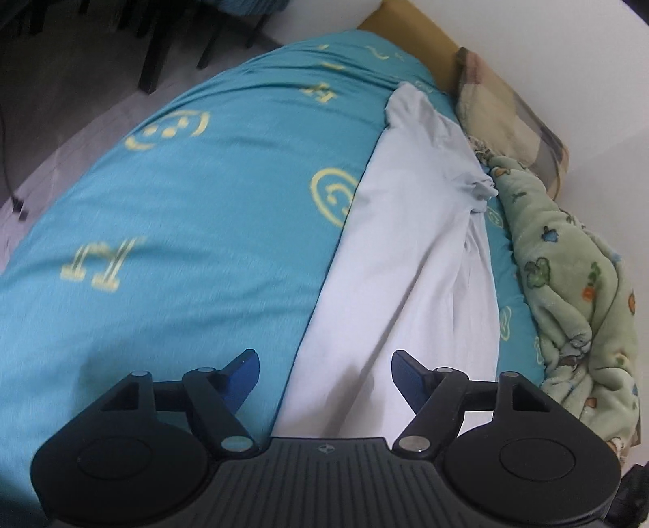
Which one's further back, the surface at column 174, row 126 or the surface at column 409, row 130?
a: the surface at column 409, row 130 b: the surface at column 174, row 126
a
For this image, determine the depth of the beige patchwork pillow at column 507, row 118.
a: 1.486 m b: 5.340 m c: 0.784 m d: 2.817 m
c
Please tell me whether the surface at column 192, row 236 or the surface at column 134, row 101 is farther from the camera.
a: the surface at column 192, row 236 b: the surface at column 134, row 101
b
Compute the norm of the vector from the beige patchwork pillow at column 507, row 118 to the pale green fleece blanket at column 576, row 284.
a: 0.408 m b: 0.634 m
b
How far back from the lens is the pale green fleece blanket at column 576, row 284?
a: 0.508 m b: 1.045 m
a
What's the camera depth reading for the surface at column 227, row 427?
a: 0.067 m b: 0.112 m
a
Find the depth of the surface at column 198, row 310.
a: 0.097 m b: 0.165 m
b
